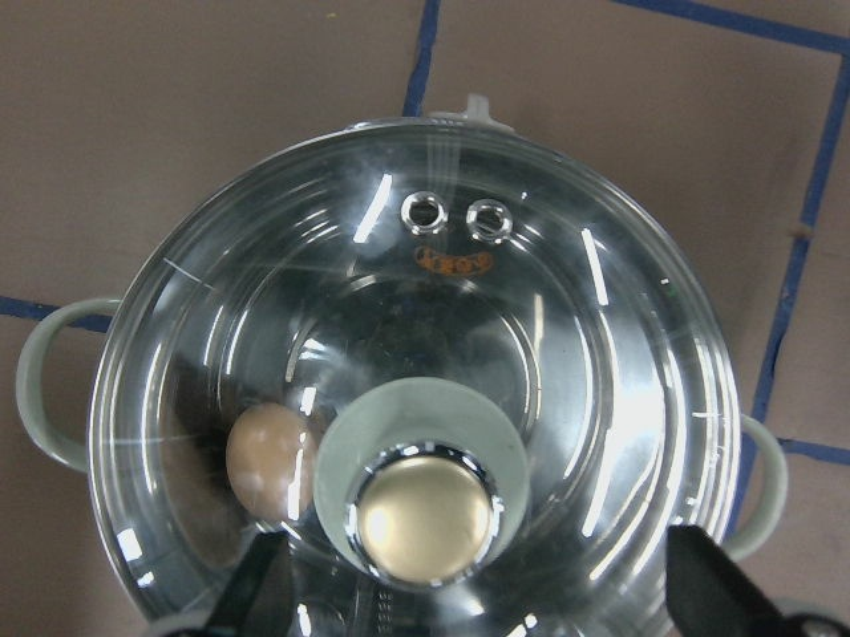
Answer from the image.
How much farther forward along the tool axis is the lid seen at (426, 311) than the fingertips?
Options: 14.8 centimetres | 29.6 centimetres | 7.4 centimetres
14.8 centimetres
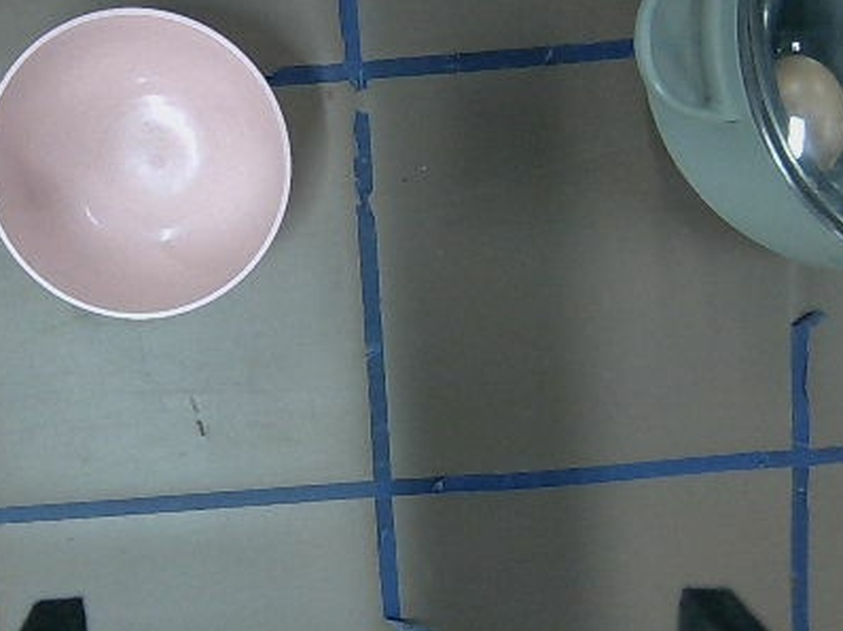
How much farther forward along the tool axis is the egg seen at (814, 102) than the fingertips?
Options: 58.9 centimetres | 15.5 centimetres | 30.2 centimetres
30.2 centimetres
